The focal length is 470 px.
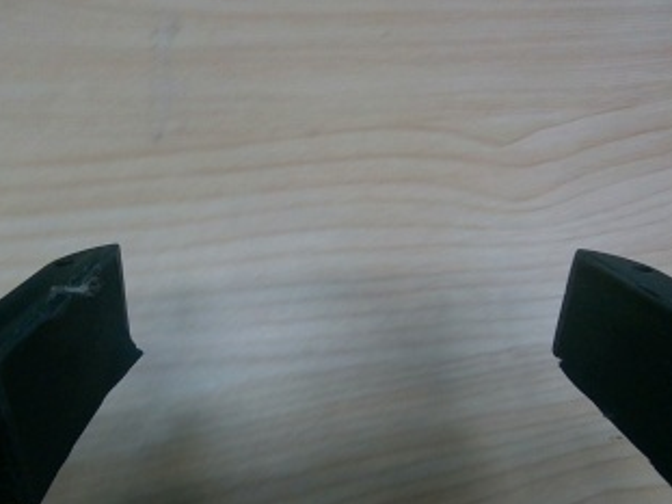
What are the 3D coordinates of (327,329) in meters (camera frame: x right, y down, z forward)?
(-0.003, 0.021, 0.129)

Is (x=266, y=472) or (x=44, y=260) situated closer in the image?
(x=266, y=472)

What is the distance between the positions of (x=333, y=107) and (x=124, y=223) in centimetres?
8.7

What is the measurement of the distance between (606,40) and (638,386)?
192 mm

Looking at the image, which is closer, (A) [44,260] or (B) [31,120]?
(A) [44,260]

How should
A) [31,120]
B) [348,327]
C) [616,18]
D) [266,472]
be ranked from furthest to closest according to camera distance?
[616,18] → [31,120] → [348,327] → [266,472]

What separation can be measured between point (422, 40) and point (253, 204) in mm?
111

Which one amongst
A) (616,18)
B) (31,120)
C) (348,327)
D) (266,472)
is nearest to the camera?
(266,472)

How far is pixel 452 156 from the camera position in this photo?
0.548 ft

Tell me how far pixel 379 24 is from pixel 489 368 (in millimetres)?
154

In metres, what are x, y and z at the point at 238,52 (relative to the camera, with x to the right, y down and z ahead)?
(-0.041, -0.082, 0.191)

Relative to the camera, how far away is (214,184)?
0.153 meters

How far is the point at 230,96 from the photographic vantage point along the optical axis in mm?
177

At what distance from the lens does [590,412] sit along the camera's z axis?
0.122 metres

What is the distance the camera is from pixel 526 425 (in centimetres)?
12.0

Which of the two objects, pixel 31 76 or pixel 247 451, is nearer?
pixel 247 451

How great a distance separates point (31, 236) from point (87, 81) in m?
0.074

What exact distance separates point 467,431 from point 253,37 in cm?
17.1

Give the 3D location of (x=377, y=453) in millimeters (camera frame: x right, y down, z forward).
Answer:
(10, 48, 113)

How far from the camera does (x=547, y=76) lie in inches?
7.63

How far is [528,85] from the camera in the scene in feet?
0.623

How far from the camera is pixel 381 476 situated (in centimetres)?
11.1

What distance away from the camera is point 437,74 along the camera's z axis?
191mm
